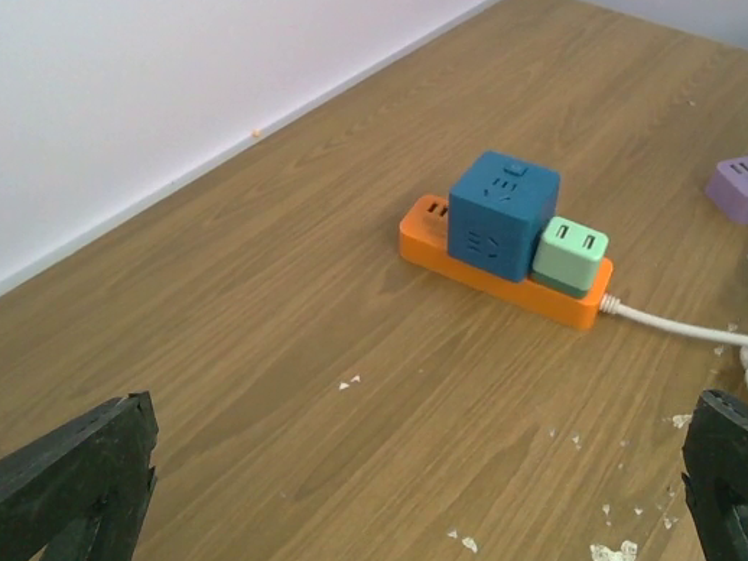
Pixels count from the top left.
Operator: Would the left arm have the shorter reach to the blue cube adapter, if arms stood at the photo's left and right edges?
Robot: no
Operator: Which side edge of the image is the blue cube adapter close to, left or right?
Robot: right
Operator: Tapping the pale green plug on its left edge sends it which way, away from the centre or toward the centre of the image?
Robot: away from the centre
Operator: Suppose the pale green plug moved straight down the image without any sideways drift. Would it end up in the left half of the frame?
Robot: no
